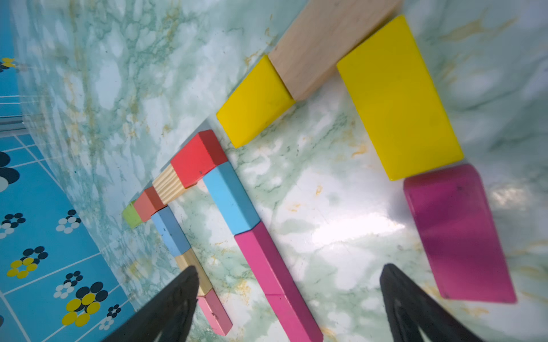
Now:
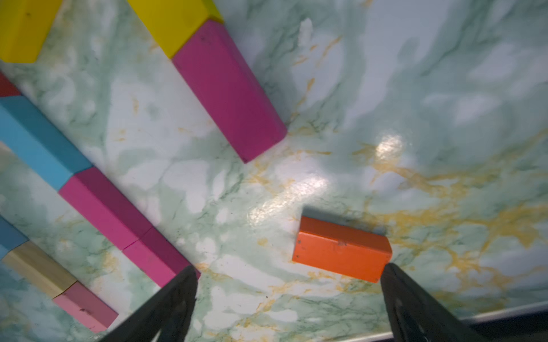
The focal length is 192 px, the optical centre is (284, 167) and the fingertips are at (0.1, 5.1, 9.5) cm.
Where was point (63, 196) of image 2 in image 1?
[236, 239]
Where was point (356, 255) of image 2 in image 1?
out of view
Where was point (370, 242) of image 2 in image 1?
out of view
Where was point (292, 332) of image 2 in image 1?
out of view
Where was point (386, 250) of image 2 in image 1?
out of view
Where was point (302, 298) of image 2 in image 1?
out of view
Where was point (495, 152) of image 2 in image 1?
out of view
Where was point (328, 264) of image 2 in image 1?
out of view
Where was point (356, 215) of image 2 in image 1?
out of view
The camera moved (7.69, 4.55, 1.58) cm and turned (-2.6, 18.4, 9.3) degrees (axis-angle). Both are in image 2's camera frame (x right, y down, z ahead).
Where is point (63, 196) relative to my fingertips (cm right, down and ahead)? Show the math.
In image 1: (236, 239)
Lens distortion: small
Without the rotation = (236, 239) rotated by (2.6, -18.4, -9.3) degrees = (178, 251)
Shift in x = 178 − 63 = 115 px
Pixels from centre = 178 − 284 = -106 px
Depth = (focal length × move right − pixels from centre × move ahead) / shift = (192 × 7.69 − (-106) × 1.58) / 115 = (1476.48 − (-167.48)) / 115 = 1643.96 / 115 = 14.3 cm
Right of the camera ≈ -16.5 cm
Down from the camera ≈ 2.0 cm
Offset = (right, down, depth) − fingertips = (-16.5, 2.0, 14.3) − (0.1, 5.1, 9.5) = (-16.6, -3.1, 4.8) cm
Would closing now pinch that exact spot? no
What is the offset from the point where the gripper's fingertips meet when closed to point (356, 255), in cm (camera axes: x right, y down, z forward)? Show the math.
In image 1: out of view, so can't triangulate
Depth ≈ 12.4 cm
Right of the camera ≈ 4.6 cm
Down from the camera ≈ 5.3 cm
Offset = (right, down, depth) − fingertips = (4.6, 5.3, 12.4) − (0.1, 5.1, 9.5) = (4.5, 0.2, 2.9) cm
Would closing now pinch that exact spot? no
